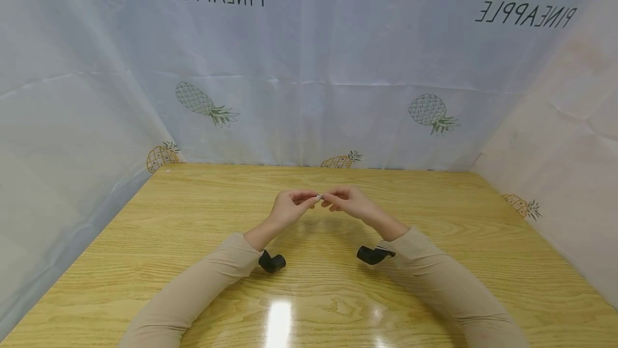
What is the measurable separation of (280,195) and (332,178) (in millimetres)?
275

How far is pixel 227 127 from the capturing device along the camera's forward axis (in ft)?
1.971

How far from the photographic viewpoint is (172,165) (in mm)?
681

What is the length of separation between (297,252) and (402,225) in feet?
0.720

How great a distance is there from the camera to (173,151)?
0.648 meters

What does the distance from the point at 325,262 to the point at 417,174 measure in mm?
448

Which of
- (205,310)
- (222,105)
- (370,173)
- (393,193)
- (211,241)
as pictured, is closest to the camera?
(205,310)

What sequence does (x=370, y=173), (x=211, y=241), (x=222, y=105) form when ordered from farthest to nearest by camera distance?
(x=370, y=173) → (x=222, y=105) → (x=211, y=241)

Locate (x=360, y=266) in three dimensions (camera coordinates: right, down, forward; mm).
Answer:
(103, 207, 448)

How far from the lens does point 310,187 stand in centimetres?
62.8

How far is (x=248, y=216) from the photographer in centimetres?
53.7

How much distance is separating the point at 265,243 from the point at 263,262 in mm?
40

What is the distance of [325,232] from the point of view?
508 millimetres

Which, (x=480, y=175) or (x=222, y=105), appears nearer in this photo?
(x=222, y=105)

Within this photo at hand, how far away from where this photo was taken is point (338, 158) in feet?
2.241

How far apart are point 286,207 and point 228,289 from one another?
0.628 feet

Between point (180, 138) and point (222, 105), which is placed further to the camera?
point (180, 138)

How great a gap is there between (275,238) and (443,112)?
1.815ft

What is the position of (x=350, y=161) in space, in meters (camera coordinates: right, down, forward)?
(0.129, -0.041, 0.692)

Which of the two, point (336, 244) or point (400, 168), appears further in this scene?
point (400, 168)

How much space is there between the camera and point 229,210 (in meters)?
0.549

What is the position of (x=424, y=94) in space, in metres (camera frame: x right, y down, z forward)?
(0.291, -0.223, 0.562)

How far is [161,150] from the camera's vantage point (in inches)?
25.70
